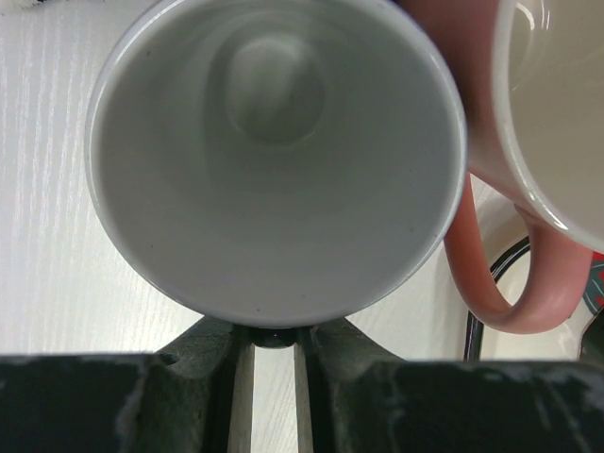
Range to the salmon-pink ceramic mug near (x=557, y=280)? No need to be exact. 0.09 m
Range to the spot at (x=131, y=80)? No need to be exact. 0.07 m
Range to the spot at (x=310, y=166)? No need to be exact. 0.13 m
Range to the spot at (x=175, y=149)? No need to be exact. 0.10 m
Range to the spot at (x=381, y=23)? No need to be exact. 0.07 m
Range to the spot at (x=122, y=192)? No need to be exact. 0.08 m
